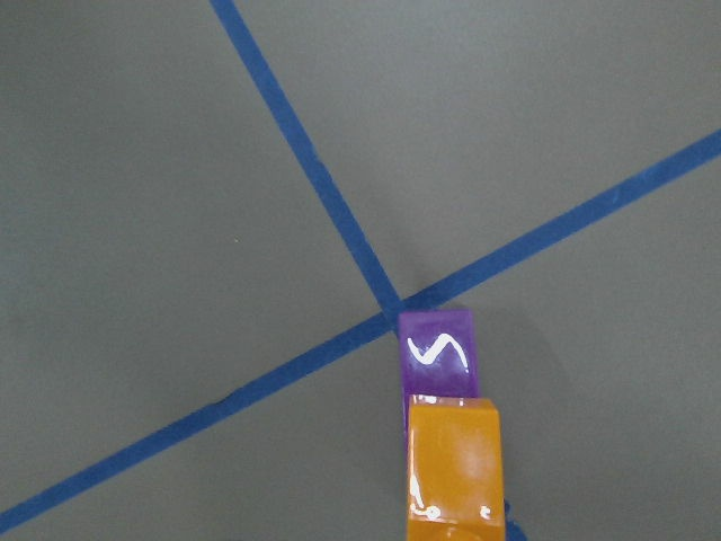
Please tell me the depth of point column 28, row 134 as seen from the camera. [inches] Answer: 10.7 inches
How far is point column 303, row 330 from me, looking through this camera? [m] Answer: 0.248 meters
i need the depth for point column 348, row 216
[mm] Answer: 245 millimeters
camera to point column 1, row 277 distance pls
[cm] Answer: 27.2 centimeters
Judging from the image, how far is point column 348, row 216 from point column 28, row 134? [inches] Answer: 6.9 inches
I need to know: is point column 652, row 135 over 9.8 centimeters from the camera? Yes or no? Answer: yes
